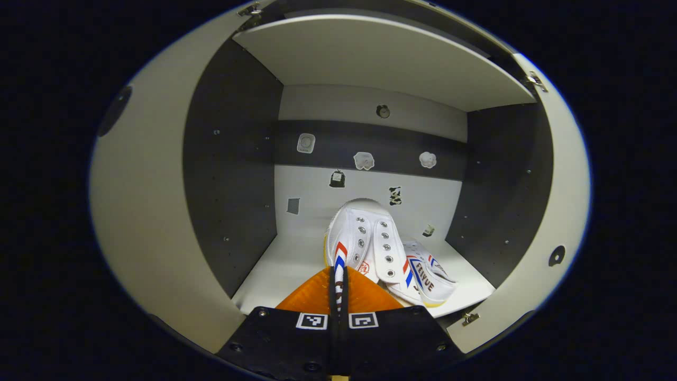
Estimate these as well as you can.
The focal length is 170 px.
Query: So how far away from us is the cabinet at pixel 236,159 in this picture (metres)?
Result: 0.207 m
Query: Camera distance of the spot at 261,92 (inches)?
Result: 8.9 in
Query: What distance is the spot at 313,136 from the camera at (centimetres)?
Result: 34.2 cm
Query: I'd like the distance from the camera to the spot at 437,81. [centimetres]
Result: 21.5 cm
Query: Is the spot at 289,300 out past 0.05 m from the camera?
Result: yes
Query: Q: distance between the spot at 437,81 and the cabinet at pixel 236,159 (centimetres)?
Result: 39.0 cm
